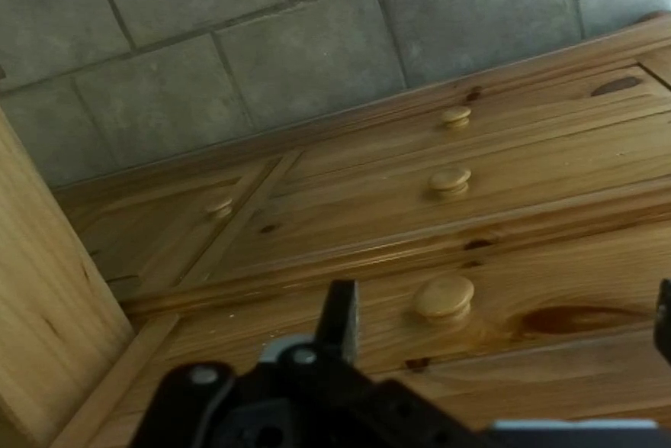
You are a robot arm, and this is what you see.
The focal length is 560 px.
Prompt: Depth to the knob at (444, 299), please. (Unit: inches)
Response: About 15.3 in.

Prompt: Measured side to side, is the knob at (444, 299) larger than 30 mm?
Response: Yes.

